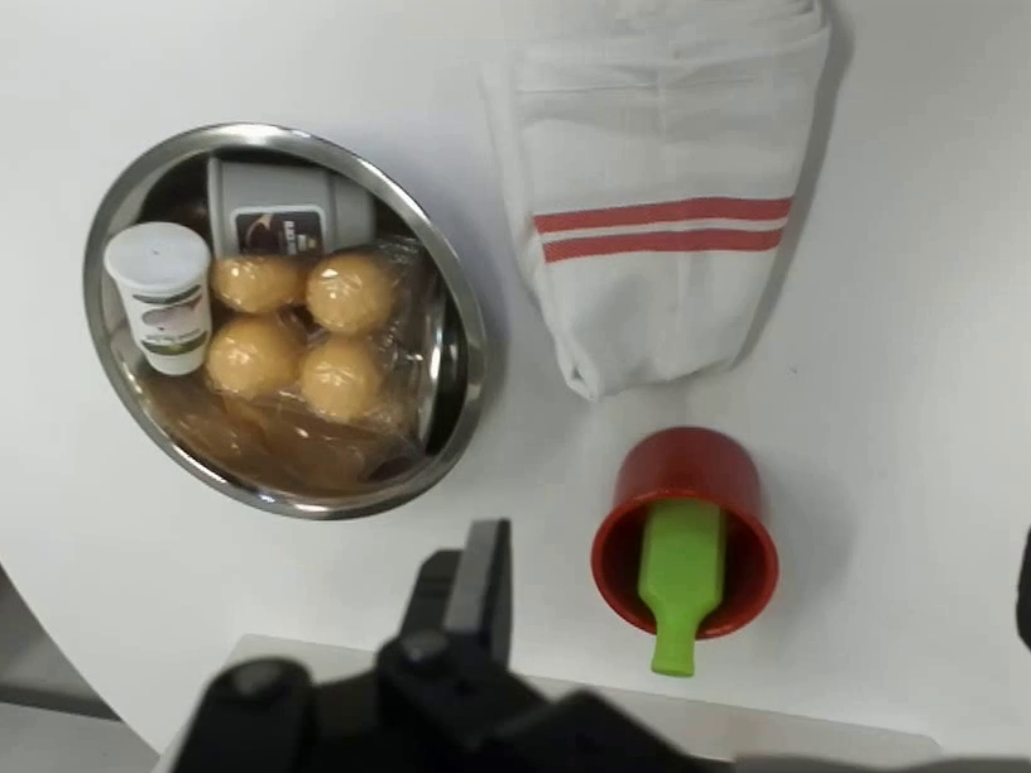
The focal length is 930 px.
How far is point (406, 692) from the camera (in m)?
0.107
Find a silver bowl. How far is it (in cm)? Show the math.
Pixel: (452, 394)
Edge pixels: (130, 167), (440, 478)
Span in the image = √((440 − 130)² + (478 − 167)²) = 439 px
Actual span ≈ 19.8 cm
Distance from the camera = focal length × actual span ÷ span in the image = 930 × 19.8 ÷ 439 = 41.9 cm
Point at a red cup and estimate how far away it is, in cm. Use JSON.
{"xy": [689, 461], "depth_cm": 45.9}
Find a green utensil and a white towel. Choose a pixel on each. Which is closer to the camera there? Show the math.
Green utensil: at (682, 537), depth ≈ 45.5 cm
White towel: at (655, 110), depth ≈ 40.4 cm
Comparison: 40.4 < 45.5
Answer: white towel
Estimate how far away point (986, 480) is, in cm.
48.6
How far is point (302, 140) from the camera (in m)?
0.398
